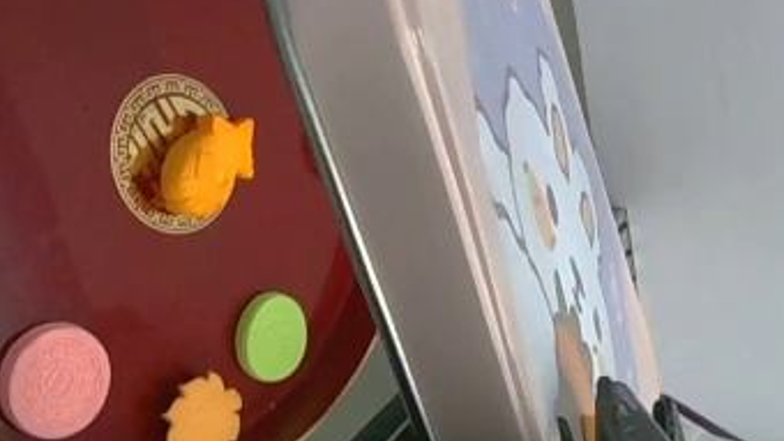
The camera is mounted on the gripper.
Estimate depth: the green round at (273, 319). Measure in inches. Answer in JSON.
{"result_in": 17.8}
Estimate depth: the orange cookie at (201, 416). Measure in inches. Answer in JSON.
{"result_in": 16.0}
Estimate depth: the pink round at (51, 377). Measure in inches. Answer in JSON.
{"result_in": 13.7}
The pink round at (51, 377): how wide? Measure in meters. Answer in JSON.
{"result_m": 0.043}
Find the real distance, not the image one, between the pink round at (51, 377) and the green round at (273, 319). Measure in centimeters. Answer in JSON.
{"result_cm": 12.0}
